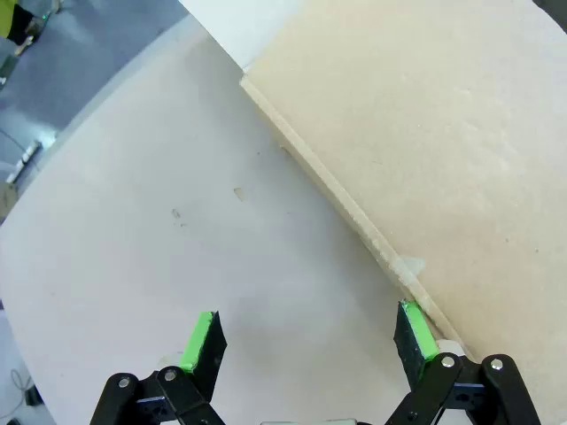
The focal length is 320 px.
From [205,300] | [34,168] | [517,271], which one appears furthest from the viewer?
[34,168]

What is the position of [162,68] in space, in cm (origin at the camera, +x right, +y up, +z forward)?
(-12.4, 15.3, 29.0)

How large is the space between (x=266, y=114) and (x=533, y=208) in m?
0.134

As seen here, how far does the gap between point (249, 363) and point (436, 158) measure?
20.4cm

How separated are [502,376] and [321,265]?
0.552 feet

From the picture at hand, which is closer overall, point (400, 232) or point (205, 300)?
point (400, 232)

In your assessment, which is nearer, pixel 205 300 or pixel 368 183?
pixel 368 183

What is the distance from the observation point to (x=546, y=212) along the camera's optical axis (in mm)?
110

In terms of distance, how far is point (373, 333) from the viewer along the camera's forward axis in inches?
8.81

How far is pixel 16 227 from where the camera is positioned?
314mm

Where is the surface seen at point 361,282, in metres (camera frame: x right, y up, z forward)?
(0.058, -0.049, 0.230)

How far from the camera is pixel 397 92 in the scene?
0.127m

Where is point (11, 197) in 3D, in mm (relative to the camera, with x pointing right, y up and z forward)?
(-1571, 117, 1371)

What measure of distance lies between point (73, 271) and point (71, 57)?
6.254 feet

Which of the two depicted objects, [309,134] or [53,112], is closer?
[309,134]

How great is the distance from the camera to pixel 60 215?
29.6cm

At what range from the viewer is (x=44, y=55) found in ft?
5.044

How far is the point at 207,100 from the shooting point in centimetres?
27.4

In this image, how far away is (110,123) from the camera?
0.969ft

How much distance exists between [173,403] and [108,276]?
0.766 feet

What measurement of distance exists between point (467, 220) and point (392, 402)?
0.170 m

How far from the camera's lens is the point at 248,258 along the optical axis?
24.9 cm

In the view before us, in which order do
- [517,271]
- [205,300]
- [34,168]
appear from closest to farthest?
[517,271] < [205,300] < [34,168]
